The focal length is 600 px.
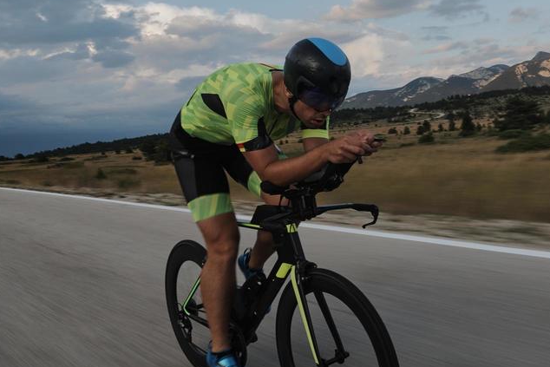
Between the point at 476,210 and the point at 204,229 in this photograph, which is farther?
the point at 476,210

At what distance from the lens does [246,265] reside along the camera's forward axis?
10.4ft

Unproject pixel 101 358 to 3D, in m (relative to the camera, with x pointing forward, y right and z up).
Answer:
(3.59, -0.96, -0.99)

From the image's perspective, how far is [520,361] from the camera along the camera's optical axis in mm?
2862

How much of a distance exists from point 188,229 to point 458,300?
15.2 ft

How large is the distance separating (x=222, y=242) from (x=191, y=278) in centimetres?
59

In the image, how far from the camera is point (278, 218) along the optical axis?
2451mm

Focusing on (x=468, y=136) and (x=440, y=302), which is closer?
(x=440, y=302)

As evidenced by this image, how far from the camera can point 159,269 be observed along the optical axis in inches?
230

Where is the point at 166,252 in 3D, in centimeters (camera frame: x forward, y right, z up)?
(665, -111, -73)

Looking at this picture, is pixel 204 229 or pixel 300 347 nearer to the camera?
pixel 300 347

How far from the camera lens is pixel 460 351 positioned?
308 cm

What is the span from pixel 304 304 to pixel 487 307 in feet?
6.04

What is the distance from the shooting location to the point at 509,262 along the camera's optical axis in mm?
4791

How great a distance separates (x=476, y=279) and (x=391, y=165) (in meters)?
14.6

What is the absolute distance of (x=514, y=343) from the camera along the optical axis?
310 cm

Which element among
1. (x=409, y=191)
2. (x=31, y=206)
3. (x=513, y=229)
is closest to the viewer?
(x=513, y=229)

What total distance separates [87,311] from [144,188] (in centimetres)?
1281

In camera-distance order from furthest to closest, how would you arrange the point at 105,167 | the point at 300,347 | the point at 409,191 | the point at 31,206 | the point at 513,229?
1. the point at 105,167
2. the point at 31,206
3. the point at 409,191
4. the point at 513,229
5. the point at 300,347

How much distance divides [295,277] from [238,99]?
0.76m

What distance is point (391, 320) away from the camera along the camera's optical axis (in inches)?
145

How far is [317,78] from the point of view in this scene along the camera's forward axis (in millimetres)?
2329

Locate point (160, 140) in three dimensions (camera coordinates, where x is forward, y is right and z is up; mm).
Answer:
(64196, -11366, 4451)
